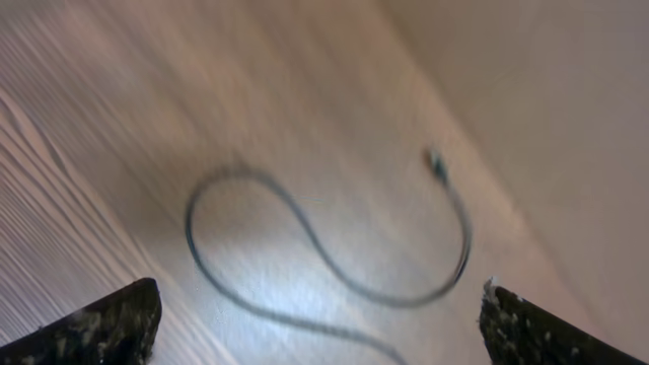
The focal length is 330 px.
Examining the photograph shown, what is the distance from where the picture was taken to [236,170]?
330 mm

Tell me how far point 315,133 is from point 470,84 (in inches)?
7.61

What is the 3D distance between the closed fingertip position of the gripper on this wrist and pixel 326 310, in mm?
265

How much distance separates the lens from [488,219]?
425mm

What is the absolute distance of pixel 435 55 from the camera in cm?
39.9

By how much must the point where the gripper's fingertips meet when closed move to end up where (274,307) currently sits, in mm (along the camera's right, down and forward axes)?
(-50, 89, 229)

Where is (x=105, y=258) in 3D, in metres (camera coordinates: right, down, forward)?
(-0.191, 0.065, 0.284)

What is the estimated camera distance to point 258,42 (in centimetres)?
35.4

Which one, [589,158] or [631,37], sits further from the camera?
[589,158]

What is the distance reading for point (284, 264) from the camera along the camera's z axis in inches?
13.11

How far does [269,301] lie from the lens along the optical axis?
32.3 centimetres

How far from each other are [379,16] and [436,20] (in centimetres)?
7.4

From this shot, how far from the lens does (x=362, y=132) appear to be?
1.252 ft

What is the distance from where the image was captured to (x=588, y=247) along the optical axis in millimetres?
403

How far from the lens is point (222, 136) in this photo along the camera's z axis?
0.329 m

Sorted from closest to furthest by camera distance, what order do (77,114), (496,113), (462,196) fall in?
1. (77,114)
2. (496,113)
3. (462,196)

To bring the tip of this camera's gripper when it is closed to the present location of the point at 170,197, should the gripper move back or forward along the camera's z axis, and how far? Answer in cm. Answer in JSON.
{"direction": "forward", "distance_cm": 21.1}

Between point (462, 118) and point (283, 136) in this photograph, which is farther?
point (462, 118)

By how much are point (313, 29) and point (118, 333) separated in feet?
1.211

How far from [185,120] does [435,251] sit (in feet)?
1.027

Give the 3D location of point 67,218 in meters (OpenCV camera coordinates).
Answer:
(-0.221, 0.030, 0.279)

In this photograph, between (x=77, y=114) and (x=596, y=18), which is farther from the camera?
(x=77, y=114)

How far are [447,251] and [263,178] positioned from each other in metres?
0.238

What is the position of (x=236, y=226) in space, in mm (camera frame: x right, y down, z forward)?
(-87, 43, 323)

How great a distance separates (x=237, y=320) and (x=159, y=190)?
143 millimetres

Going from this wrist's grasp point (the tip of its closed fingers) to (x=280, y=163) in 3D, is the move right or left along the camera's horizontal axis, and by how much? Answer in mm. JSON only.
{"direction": "left", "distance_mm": 46}

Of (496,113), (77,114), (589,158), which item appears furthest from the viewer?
(496,113)
